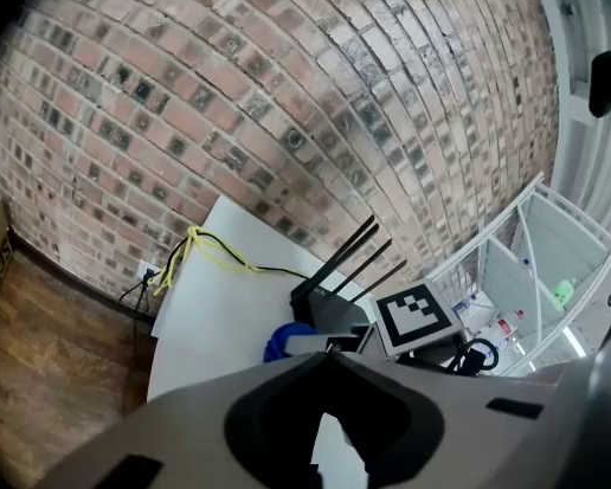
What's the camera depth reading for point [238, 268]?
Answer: 0.310 m
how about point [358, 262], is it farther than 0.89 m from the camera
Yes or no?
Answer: no
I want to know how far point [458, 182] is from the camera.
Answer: 0.535 m
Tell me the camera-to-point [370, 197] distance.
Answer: 0.526 m
